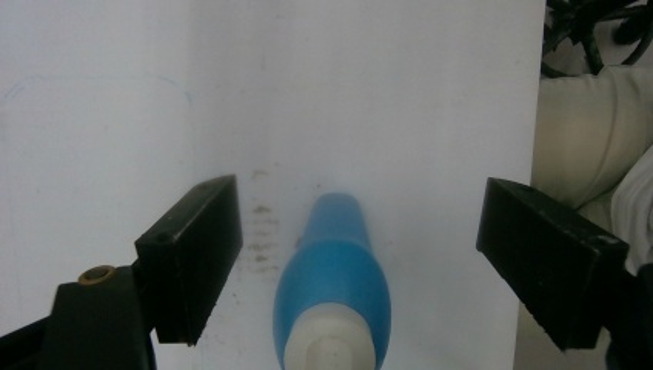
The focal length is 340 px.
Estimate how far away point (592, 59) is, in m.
0.785
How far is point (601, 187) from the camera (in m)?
0.415
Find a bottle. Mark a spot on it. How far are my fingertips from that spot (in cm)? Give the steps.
Where the fingertips would meet: pixel (355, 207), depth ≈ 11.4 cm
Bottle: pixel (331, 301), depth ≈ 12.5 cm
Ahead = object depth − fingertip depth = 12.5 − 11.4 = 1.1 cm
Right of the fingertips ≈ -0.8 cm
Down from the fingertips ≈ 3.6 cm
Straight-line distance = √(ahead² + right² + down²) = √(1.1² + (-0.8)² + 3.6²) = 3.8 cm
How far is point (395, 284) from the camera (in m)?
0.305
